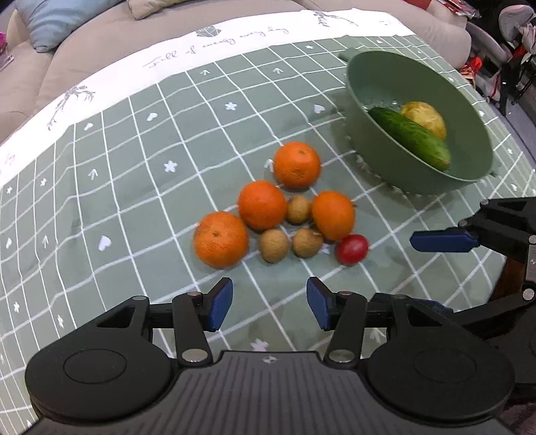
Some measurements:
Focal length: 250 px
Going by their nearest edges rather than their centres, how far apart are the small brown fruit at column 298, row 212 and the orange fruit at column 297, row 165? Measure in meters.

0.011

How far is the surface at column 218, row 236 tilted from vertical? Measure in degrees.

82

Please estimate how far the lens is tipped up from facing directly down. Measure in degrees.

22

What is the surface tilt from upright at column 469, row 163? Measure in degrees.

18

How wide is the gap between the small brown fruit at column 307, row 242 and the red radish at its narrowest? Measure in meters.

0.014

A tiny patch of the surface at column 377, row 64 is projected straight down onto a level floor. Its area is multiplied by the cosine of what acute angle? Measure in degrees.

74

